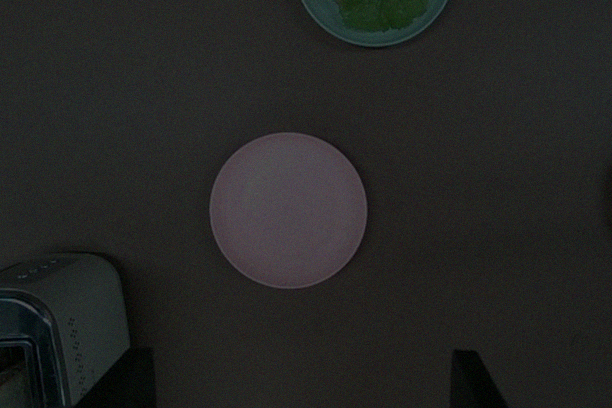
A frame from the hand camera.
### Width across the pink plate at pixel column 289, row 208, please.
20.1 centimeters

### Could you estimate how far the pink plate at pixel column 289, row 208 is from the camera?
65.7 centimeters

